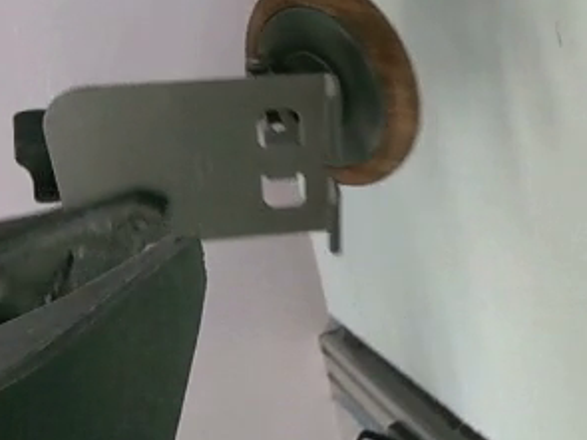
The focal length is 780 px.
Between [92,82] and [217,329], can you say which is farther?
[217,329]

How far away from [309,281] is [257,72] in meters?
0.520

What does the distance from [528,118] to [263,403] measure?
578 millimetres

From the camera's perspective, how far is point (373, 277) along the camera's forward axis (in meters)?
0.608

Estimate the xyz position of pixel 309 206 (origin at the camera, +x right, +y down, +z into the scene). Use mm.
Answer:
(6, -5, 293)

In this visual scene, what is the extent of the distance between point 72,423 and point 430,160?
1.185ft

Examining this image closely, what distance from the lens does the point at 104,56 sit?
0.754 metres

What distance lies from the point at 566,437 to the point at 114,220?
0.239 metres

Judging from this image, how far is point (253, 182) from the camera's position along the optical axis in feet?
0.940

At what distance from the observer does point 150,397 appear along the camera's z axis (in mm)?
127

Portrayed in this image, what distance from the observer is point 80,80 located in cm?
75.2

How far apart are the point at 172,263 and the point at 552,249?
24.2cm

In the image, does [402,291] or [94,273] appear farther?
[402,291]

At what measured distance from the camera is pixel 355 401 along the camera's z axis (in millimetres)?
751

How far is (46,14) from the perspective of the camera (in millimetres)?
738

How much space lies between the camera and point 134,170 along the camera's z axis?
0.282 m

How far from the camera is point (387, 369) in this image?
0.670m

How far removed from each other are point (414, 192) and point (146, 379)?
369 mm

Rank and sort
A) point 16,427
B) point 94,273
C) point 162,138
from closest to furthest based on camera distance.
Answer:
point 16,427 → point 162,138 → point 94,273

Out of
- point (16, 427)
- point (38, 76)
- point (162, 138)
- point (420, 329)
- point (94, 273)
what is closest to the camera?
point (16, 427)

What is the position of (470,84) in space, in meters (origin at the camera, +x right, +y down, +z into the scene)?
(0.086, -0.066, 0.369)

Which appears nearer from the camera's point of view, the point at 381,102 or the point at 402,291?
the point at 381,102

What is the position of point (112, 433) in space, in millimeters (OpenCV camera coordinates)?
(-24, 29, 113)
